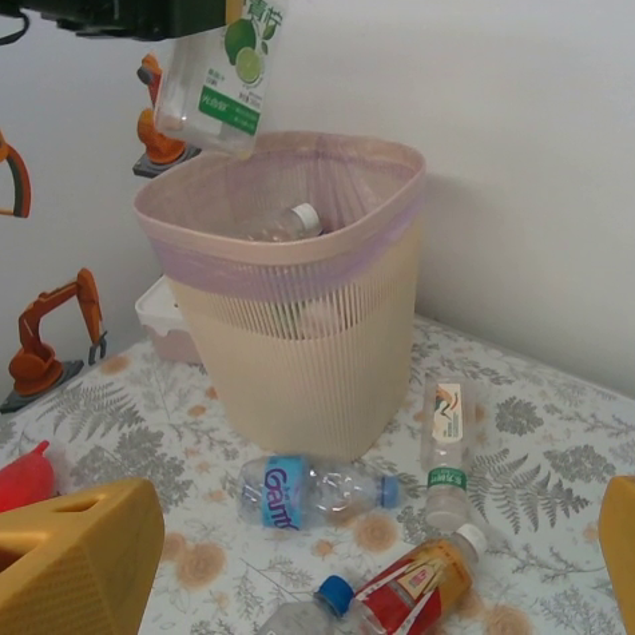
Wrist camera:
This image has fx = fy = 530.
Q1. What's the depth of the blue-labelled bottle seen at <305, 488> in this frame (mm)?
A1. 527 millimeters

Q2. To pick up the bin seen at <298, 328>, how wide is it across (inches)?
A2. 9.8 inches

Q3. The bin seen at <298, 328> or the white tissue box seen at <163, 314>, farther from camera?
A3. the white tissue box

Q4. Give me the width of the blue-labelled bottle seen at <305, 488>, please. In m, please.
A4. 0.068 meters

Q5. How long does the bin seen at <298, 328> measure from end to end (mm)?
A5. 361 millimeters

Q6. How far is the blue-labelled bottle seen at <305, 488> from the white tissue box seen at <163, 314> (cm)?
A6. 33.6 centimeters

